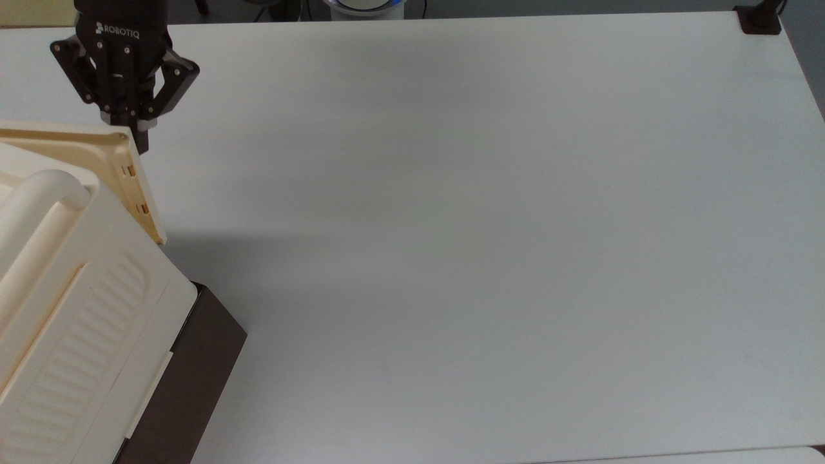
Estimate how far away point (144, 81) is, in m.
0.536
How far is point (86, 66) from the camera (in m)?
0.531
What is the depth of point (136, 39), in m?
0.500
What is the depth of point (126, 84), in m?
0.513
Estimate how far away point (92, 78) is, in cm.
54.3
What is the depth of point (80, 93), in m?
0.529
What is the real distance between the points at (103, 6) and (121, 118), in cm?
11.2
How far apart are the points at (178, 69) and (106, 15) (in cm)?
6.6
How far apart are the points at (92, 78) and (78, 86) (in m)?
0.020
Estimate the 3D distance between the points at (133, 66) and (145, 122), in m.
0.056
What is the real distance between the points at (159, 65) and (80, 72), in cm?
7.2
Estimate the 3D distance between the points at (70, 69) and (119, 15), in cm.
9.1
